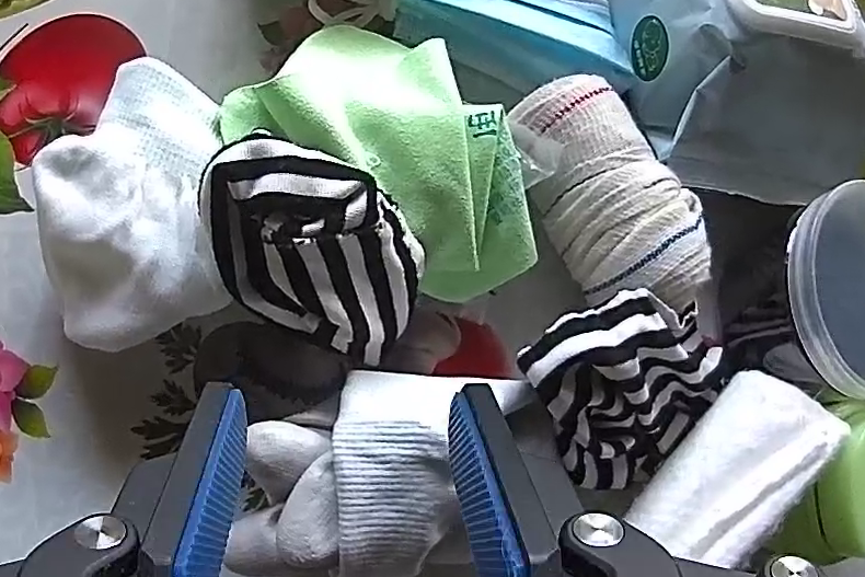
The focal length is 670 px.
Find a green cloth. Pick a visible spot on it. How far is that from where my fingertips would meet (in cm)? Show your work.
Where the fingertips would meet: at (340, 407), depth ≈ 13.1 cm
Green cloth: at (411, 145), depth ≈ 19.4 cm
Forward = object depth - fingertip depth = 19.4 - 13.1 = 6.3 cm
Right of the fingertips ≈ 2.1 cm
Down from the fingertips ≈ -6.0 cm
Distance = sqrt(forward^2 + right^2 + down^2) = sqrt(6.3^2 + 2.1^2 + (-6.0)^2) = 8.9 cm
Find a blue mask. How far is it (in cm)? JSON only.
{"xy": [511, 23], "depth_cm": 21.2}
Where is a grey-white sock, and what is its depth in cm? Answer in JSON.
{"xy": [369, 495], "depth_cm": 16.1}
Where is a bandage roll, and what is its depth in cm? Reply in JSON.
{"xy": [621, 198], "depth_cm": 18.7}
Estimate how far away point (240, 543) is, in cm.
17.1
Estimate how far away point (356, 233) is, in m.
0.174
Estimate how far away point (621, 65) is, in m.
0.210
